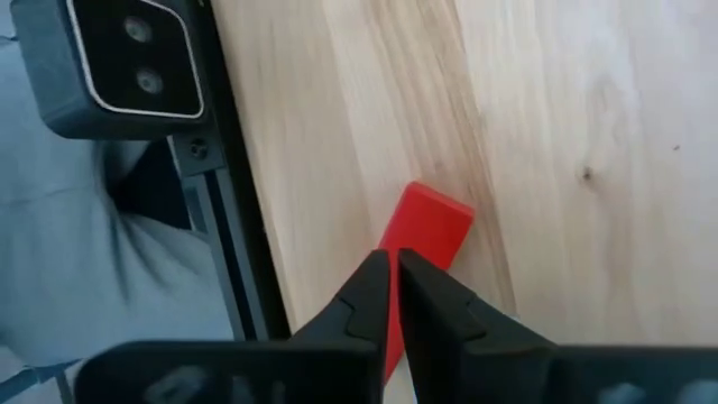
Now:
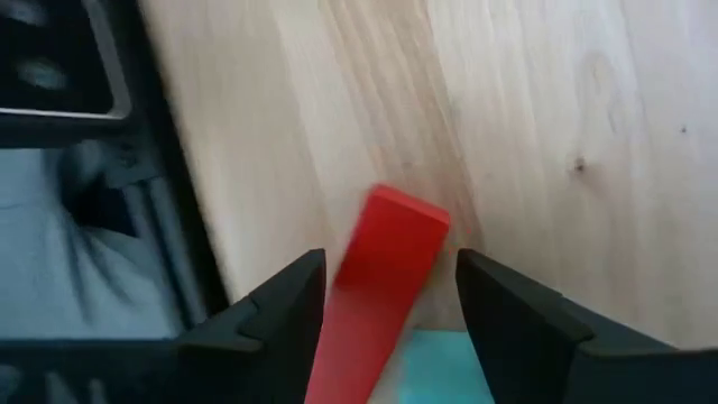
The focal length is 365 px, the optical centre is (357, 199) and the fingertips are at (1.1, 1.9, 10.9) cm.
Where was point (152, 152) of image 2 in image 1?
[219, 145]
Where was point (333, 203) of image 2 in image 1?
[373, 196]
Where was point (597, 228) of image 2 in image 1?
[601, 227]
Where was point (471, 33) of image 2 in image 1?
[499, 57]
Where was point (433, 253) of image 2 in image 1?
[458, 243]
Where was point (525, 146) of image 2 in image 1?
[541, 155]
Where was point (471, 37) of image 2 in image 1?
[499, 62]
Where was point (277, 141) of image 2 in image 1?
[327, 141]
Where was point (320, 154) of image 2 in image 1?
[363, 153]
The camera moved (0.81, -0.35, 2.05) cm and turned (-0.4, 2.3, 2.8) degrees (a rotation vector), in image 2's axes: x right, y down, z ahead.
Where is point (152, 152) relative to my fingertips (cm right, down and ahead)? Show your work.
In image 1: (219, 145)
Lens distortion: small
With the camera's turn undone = (219, 145) rotated by (0.4, -2.3, -2.8) degrees = (199, 149)
Shift in x = 199 - 152 = 47 px
Pixels from centre = 199 - 357 = -158 px
Depth = (focal length × move right - pixels from centre × move ahead) / shift = (365 × 0.81 - (-158) × 2.05) / 47 = (295.65 - (-323.9)) / 47 = 619.55 / 47 = 13.2 cm
Right of the camera = (x - centre x) × depth / focal length = (152 - 357) × 13.2 / 365 = -7.4 cm
Down from the camera = (y - centre y) × depth / focal length = (152 - 199) × 13.2 / 365 = -1.7 cm
Offset = (right, down, depth) - fingertips = (-7.4, -1.7, 13.2) - (1.1, 1.9, 10.9) = (-8.5, -3.6, 2.3) cm
Between the fingers? no
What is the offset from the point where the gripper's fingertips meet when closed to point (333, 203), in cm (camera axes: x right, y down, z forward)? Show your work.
In image 1: (373, 196)
Lens distortion: small
With the camera's turn undone = (373, 196) rotated by (0.4, -2.3, -2.8) degrees = (358, 193)
Shift in x = 358 - 333 = 25 px
Pixels from centre = 358 - 357 = 1 px
Depth = (focal length × move right - pixels from centre × move ahead) / shift = (365 × 0.81 - 1 × 2.05) / 25 = (295.65 - 2.05) / 25 = 293.6 / 25 = 11.7 cm
Right of the camera = (x - centre x) × depth / focal length = (333 - 357) × 11.7 / 365 = -0.8 cm
Down from the camera = (y - centre y) × depth / focal length = (203 - 199) × 11.7 / 365 = 0.1 cm
Offset = (right, down, depth) - fingertips = (-0.8, 0.1, 11.7) - (1.1, 1.9, 10.9) = (-1.9, -1.8, 0.8) cm
Between the fingers? maybe
